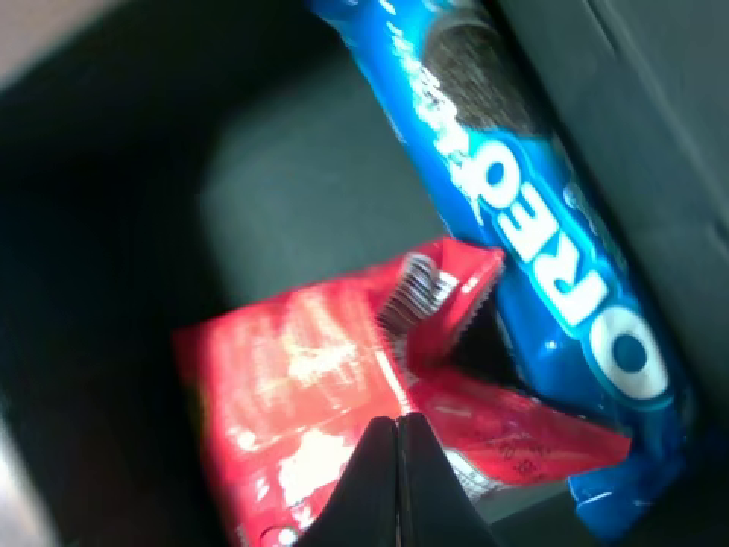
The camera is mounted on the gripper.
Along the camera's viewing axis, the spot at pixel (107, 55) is 141 millimeters out.
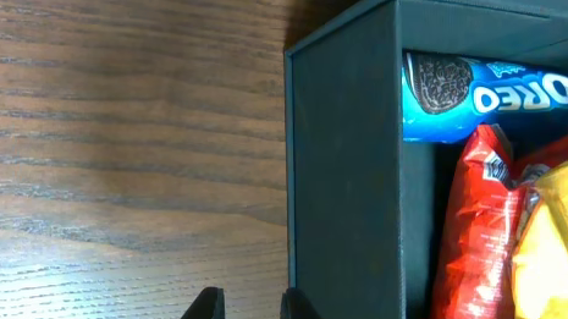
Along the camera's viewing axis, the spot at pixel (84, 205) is 166 millimeters out.
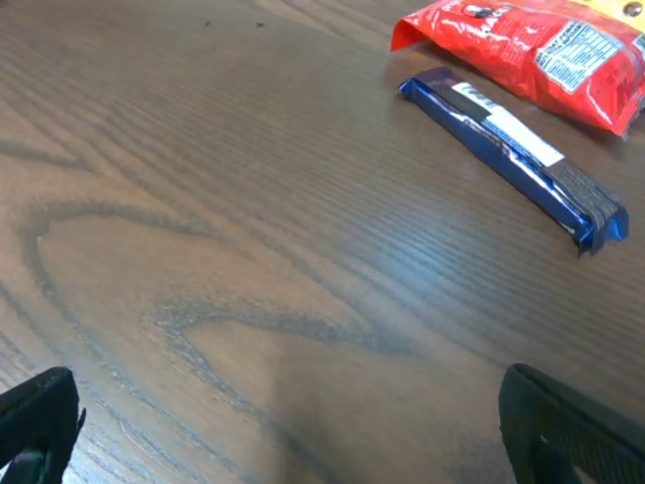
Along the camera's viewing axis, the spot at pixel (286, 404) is 179 millimeters out.
